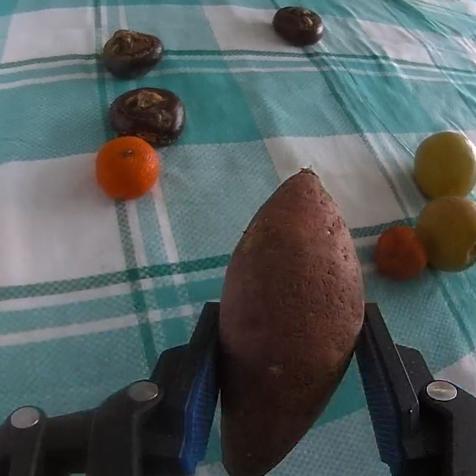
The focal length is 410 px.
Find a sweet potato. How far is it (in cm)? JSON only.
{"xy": [291, 297], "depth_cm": 10.0}
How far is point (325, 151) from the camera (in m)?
0.274
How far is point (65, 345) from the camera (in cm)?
15.5
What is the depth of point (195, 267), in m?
0.199
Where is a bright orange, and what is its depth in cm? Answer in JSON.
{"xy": [127, 164], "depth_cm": 19.2}
